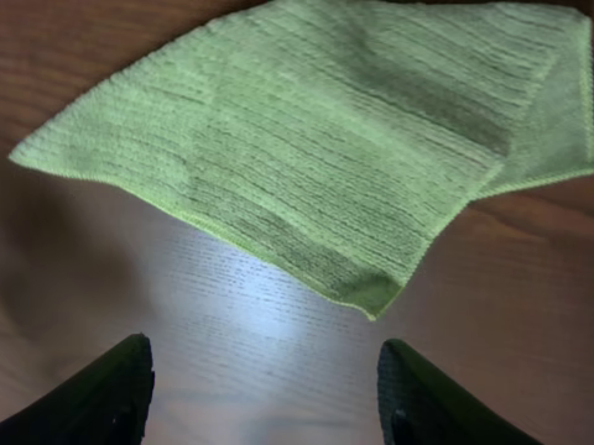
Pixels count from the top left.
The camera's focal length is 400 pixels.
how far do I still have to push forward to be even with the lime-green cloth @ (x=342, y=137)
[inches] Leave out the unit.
6.3
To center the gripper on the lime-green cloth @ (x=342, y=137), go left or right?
right
